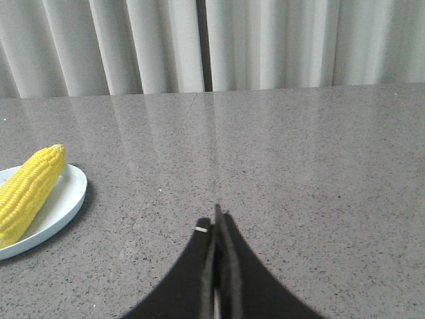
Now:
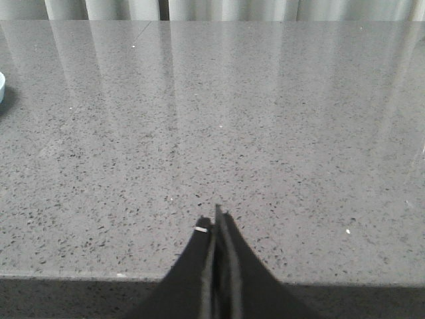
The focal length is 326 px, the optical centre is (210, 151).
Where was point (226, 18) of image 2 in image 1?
[264, 86]
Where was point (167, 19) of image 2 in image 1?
[211, 90]
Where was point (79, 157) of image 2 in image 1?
[150, 261]
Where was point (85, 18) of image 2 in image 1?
[141, 92]
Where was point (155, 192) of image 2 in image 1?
hidden
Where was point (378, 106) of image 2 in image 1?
[410, 201]
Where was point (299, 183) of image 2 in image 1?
[335, 295]
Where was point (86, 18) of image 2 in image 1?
[141, 91]
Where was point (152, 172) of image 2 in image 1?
hidden
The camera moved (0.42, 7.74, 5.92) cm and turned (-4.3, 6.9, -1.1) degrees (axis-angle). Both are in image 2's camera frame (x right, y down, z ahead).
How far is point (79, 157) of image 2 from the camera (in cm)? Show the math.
In image 1: (150, 261)
Lens distortion: small
Corrected for the turn = (150, 261) rotated by (4.3, -6.9, 1.1) degrees = (108, 236)
Parallax in y = 236 - 157 = 79 px
Pixels from centre = 236 - 151 = 85 px
Depth = (focal length × move down - pixels from centre × move ahead) / parallax = (326 × 7.74 - 85 × 5.92) / 79 = (2523.24 - 503.2) / 79 = 2020.04 / 79 = 25.6 cm
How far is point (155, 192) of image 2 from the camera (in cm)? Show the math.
In image 1: hidden, so can't triangulate
Depth by eye ≈ 22.6 cm
